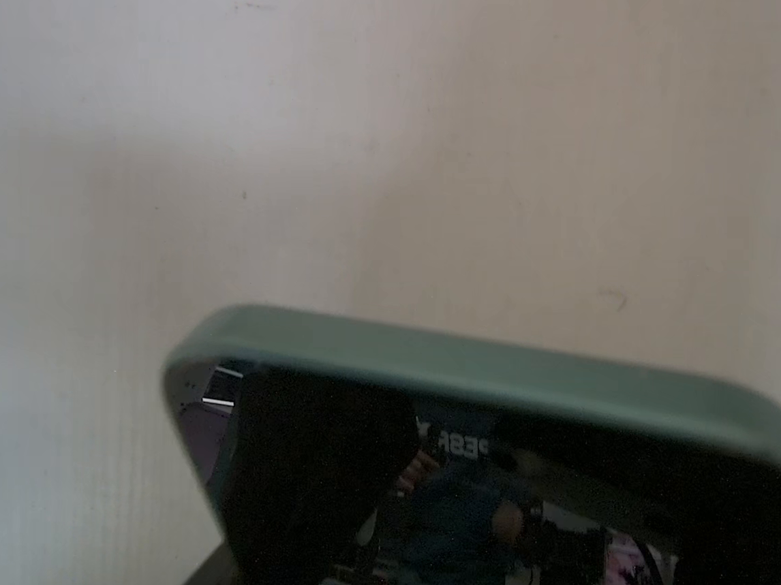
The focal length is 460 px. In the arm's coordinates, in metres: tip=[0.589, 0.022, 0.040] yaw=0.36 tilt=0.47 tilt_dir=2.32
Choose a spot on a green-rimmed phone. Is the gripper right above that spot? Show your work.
Green-rimmed phone: at (591, 504)
Spot straight below the gripper: (473, 476)
Offset right in the image ≈ 0.024 m
Offset up in the image ≈ 0.022 m (measured in the arm's xy plane; from this camera angle, the point appears below the landing spot)
Image right, in the arm's axes = (cos(yaw), sin(yaw)) = (cos(0.36), sin(0.36)) = (0.936, 0.352)
Image up, in the arm's axes = (-sin(yaw), cos(yaw)) = (-0.352, 0.936)
Move = offset right × image right + offset up × image up = 0.024 × (0.936, 0.352) + 0.022 × (-0.352, 0.936) = (0.015, 0.029) m
Target = tip + move = (0.589, 0.022) + (0.015, 0.029) = (0.604, 0.051) m
Length of the move = √(0.015² + 0.029²) = 0.033 m
Lined up (within 0.02 m)? 0.033 ≥ 0.02, so no
